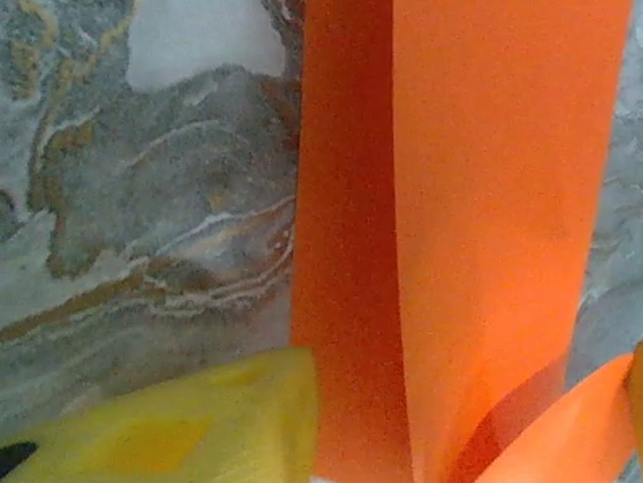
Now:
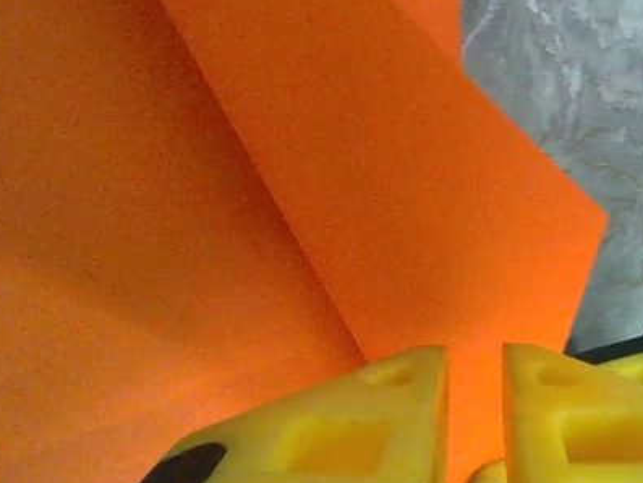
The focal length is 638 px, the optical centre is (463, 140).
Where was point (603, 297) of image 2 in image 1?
[606, 303]
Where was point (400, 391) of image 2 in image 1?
on the gripper
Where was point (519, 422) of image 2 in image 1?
on the gripper
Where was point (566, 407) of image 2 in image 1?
on the gripper
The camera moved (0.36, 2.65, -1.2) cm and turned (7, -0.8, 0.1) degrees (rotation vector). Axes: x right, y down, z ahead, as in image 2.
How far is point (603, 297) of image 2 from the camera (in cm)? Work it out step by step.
Match in image 1: (606, 303)
Lens distortion: small
Without the rotation = (606, 303) rotated by (-7, 0.8, -0.1) degrees = (622, 390)
Shift in y = 390 - 297 = 93 px
Pixels from centre = 390 - 140 = 250 px
Depth = (focal length * move down - pixels from centre * move ahead) / shift = (638 * 2.65 - 250 * (-1.2)) / 93 = (1690.7 - (-300)) / 93 = 1990.7 / 93 = 21.4 cm
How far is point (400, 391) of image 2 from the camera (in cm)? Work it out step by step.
Match in image 1: it moves with the camera, so can't triangulate
Depth: about 7.5 cm
